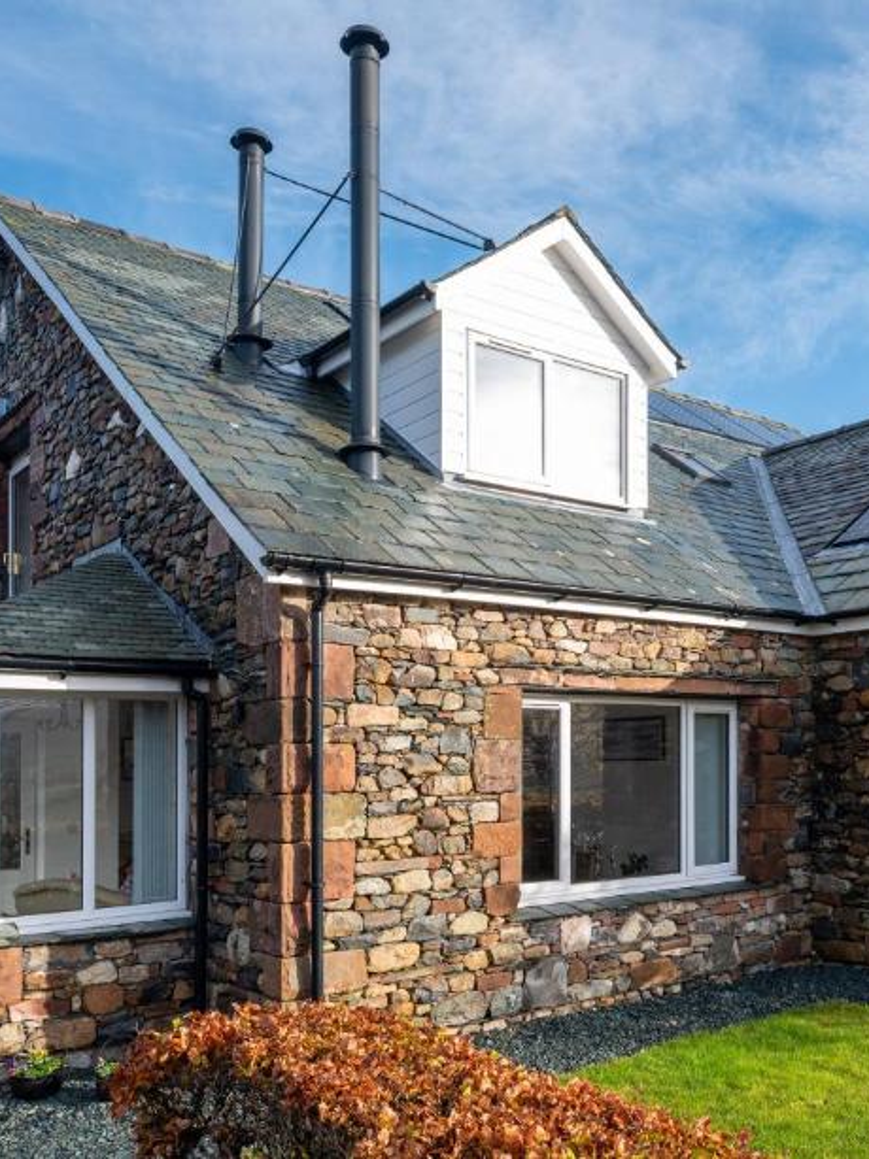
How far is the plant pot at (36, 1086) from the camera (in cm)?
704.7
